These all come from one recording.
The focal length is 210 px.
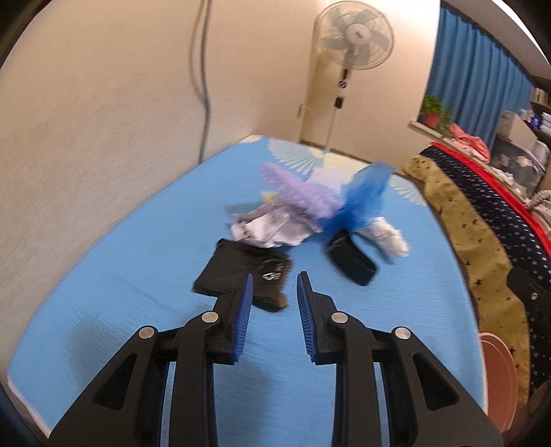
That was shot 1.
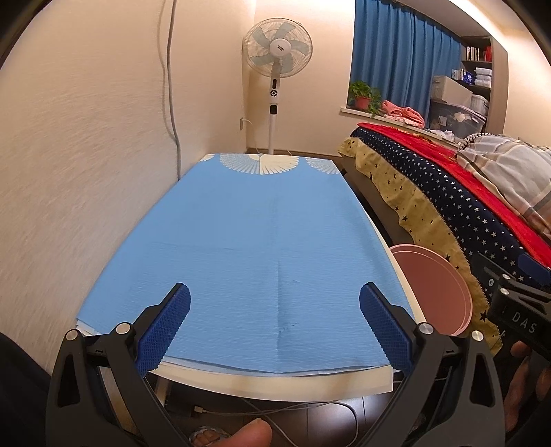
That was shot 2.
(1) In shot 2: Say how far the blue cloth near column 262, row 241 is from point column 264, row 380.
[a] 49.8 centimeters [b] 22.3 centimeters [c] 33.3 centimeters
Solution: b
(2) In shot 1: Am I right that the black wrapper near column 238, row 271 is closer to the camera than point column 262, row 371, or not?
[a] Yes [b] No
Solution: b
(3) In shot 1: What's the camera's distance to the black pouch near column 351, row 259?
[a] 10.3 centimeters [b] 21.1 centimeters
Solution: b
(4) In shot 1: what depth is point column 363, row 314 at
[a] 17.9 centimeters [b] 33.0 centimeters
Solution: a
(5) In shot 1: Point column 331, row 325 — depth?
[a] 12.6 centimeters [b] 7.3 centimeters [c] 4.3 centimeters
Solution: b
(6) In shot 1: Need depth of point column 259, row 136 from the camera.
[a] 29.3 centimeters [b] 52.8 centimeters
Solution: b
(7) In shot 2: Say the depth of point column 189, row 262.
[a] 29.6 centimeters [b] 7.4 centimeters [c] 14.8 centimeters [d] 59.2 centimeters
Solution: a
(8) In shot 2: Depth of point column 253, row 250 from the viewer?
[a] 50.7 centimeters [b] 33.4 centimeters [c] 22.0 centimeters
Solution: b
